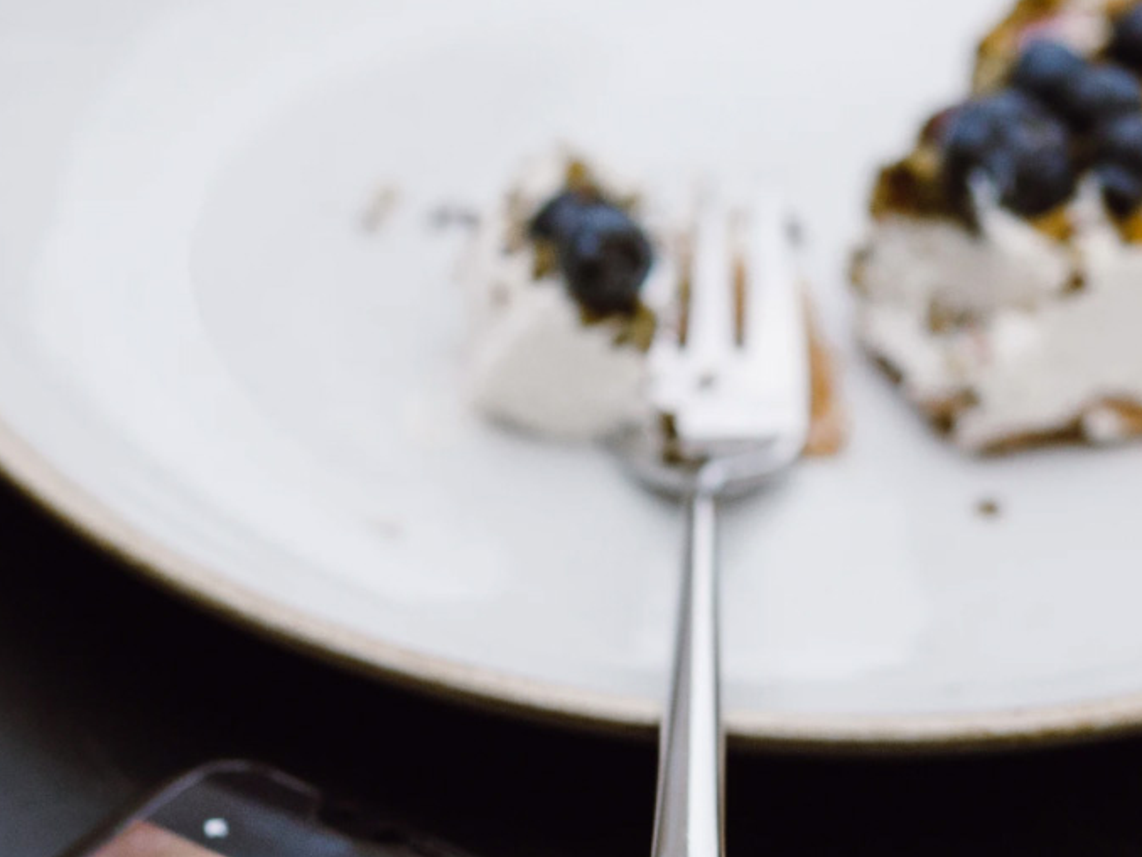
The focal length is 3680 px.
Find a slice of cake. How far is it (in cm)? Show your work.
Position in the image: (584, 306)
Edges: (473, 235), (822, 454)
Size in the image = sqrt((822 - 473)**2 + (454 - 235)**2) = 412 px
Physical size ~ 6.5 cm
Depth = focal length * physical size / size in the image = 3680 * 6.5 / 412 = 58.1 cm
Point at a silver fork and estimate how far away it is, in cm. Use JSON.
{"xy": [700, 466], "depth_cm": 56.0}
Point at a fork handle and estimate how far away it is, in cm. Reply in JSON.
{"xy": [692, 731], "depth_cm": 48.3}
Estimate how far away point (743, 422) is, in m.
0.570
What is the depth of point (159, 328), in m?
0.588
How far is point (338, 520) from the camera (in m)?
0.555
